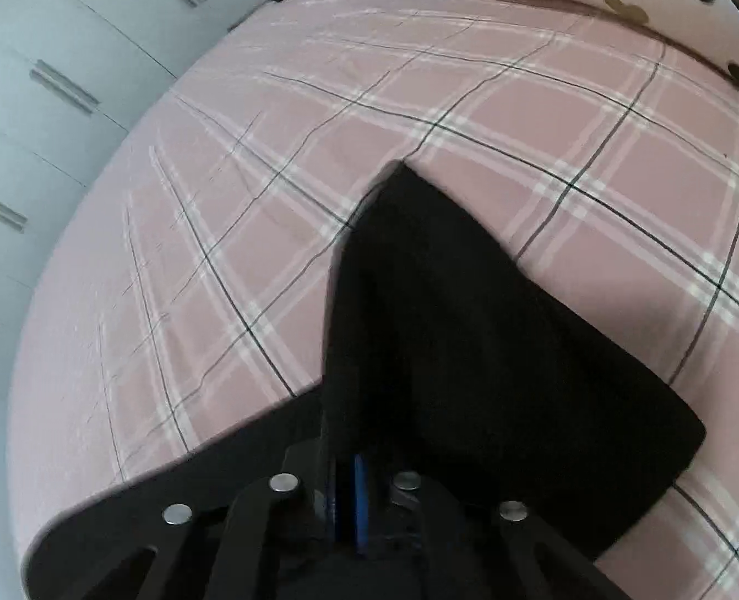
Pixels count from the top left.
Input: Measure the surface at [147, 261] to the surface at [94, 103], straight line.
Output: 165.0 cm
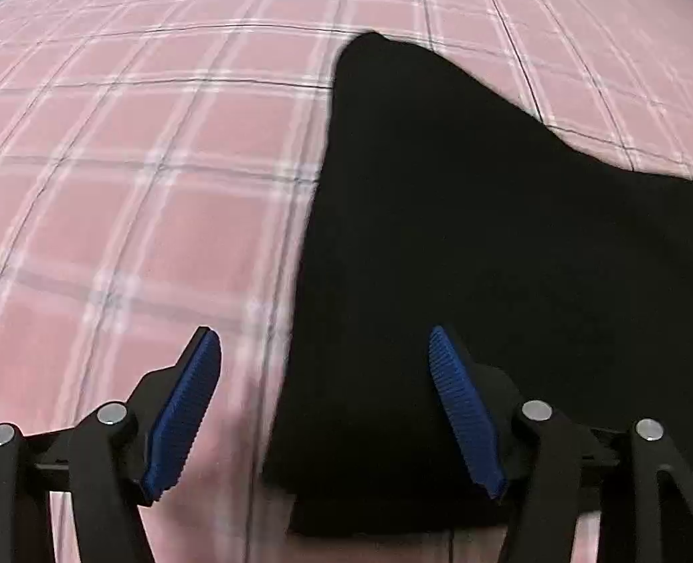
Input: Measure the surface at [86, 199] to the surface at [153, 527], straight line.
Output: 17.6 cm
